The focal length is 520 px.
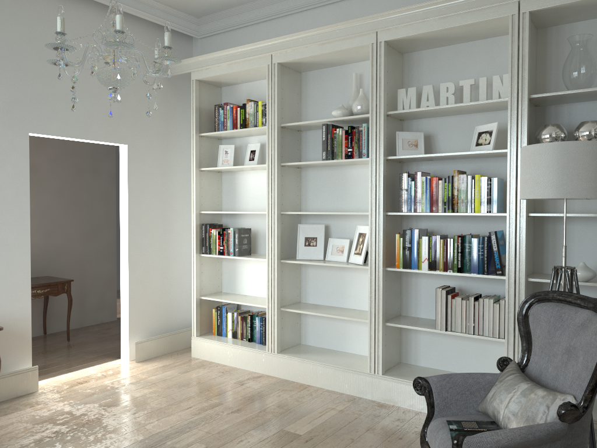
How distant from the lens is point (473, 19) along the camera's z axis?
3354mm

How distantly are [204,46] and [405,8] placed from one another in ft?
8.04

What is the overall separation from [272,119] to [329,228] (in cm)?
104

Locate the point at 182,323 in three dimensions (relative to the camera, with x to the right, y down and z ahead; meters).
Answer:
(-1.20, 1.02, 5.33)

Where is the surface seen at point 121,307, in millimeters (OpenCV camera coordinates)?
(-1661, 786, 4855)

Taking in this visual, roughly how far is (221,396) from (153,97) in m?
2.86

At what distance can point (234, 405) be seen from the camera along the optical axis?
12.2 ft

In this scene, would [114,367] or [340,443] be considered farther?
[114,367]

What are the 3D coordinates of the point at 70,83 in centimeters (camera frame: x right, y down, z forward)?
(-189, -117, 429)

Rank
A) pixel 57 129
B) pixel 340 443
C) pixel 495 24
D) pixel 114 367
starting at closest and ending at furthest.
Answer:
pixel 340 443, pixel 495 24, pixel 57 129, pixel 114 367

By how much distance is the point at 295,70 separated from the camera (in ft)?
14.9

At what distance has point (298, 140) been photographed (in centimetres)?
460

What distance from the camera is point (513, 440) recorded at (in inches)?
75.7

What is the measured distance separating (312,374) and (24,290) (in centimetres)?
234

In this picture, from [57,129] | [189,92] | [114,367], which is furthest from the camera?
[189,92]

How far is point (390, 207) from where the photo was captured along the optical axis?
3.91 meters

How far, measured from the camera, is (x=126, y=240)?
4.79m

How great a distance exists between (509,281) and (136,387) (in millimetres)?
2907

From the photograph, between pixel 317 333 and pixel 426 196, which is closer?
pixel 426 196

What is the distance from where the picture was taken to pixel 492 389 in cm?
243

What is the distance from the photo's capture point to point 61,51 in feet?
7.36

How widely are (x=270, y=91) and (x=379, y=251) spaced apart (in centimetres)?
164

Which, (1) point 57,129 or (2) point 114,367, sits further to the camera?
(2) point 114,367
